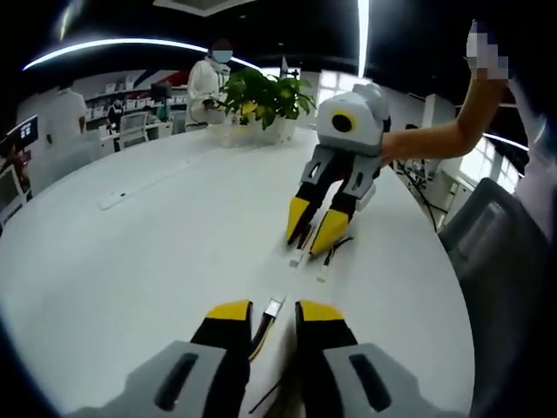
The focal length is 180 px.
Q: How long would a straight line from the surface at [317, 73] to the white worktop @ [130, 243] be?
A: 227.5 inches
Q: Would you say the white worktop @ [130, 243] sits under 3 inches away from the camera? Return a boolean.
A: false
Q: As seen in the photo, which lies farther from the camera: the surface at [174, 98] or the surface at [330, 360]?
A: the surface at [174, 98]
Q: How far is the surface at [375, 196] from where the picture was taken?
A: 14.6 inches
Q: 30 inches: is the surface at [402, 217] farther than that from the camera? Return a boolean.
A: false
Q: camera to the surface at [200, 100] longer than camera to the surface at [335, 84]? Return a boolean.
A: false
